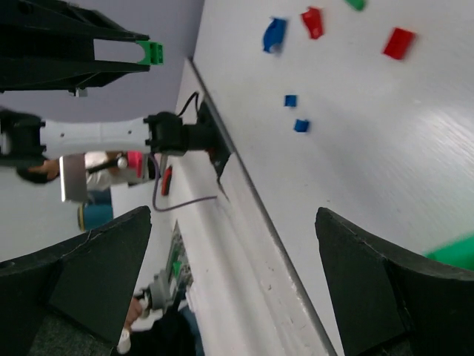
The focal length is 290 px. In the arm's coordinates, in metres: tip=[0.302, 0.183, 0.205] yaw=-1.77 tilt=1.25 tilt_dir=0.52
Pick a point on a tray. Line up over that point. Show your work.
Tray: pixel (460, 252)
Where the gripper would land: (449, 190)
Error right in the image: about 0.048 m
Error up in the image: about -0.024 m
Image right, in the arm's axes = (cos(yaw), sin(yaw)) = (cos(-1.77), sin(-1.77)) = (-0.198, -0.980)
Image up, in the arm's axes = (-sin(yaw), cos(yaw)) = (0.980, -0.198)
Move = error right * image right + error up * image up = 0.048 * (-0.198, -0.980) + (-0.024) * (0.980, -0.198) = (-0.033, -0.042) m
Target = tip + move = (0.302, 0.183) + (-0.033, -0.042) = (0.269, 0.141) m
Length of the move = sqrt((-0.033)^2 + (-0.042)^2) = 0.053 m
Lined up already (within 0.02 m)? 0.053 >= 0.02, so no
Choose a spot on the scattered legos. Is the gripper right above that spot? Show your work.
Scattered legos: pixel (399, 42)
Where the gripper would land: (449, 190)
Error right in the image: about -0.042 m
Error up in the image: about 0.128 m
Image right, in the arm's axes = (cos(yaw), sin(yaw)) = (cos(-1.77), sin(-1.77)) = (-0.198, -0.980)
Image up, in the arm's axes = (-sin(yaw), cos(yaw)) = (0.980, -0.198)
Move = error right * image right + error up * image up = -0.042 * (-0.198, -0.980) + 0.128 * (0.980, -0.198) = (0.134, 0.016) m
Target = tip + move = (0.302, 0.183) + (0.134, 0.016) = (0.436, 0.199) m
Length of the move = sqrt(0.134^2 + 0.016^2) = 0.135 m
Lined up (within 0.02 m)? 0.135 >= 0.02, so no
